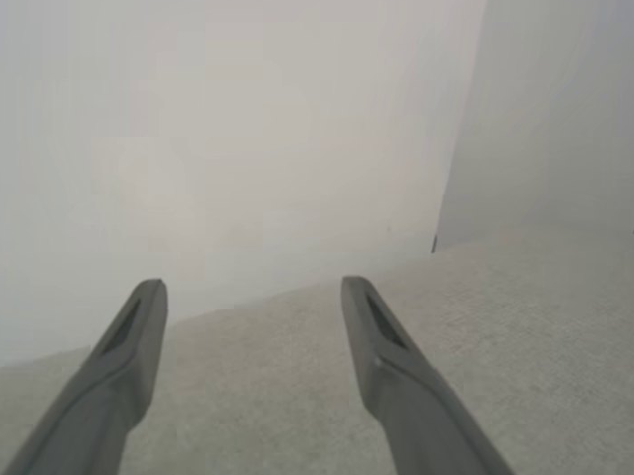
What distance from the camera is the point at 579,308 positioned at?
1.086 feet

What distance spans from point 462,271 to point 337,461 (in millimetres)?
232

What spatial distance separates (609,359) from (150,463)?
0.837 ft

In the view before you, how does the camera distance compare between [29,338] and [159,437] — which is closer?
[159,437]

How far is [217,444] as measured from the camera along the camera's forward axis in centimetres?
19.2

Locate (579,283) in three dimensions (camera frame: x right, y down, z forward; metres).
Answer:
(0.204, 0.035, 0.369)

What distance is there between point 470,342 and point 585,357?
0.206 feet

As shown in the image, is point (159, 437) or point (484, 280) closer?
point (159, 437)

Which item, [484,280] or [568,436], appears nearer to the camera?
[568,436]

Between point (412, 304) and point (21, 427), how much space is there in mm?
246

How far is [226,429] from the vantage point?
0.20 metres

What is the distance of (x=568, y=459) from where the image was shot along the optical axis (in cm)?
20.2

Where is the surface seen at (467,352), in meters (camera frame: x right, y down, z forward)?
(0.086, 0.066, 0.270)

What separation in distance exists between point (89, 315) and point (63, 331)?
0.084ft

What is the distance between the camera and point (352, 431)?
0.21 m

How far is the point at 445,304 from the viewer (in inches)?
12.85

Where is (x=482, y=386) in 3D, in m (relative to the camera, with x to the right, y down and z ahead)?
(0.084, 0.076, 0.241)

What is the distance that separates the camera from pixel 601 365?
0.27 m

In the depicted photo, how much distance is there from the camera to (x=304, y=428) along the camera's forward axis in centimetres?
20.5

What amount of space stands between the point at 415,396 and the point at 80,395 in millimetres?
55

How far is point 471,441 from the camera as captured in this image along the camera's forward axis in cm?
6.8
